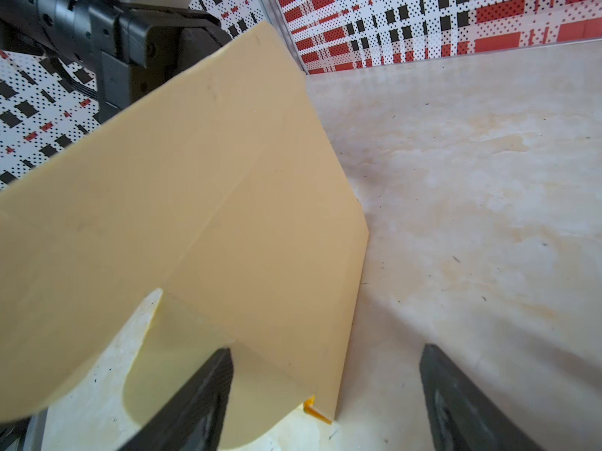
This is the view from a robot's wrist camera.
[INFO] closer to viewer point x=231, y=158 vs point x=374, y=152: point x=231, y=158
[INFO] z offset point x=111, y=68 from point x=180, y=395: 72 millimeters
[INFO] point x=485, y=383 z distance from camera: 138 millimeters
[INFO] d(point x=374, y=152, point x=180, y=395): 319 millimeters
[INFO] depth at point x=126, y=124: 76 millimeters
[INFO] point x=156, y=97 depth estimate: 84 millimeters
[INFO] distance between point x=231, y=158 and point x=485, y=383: 177 millimeters
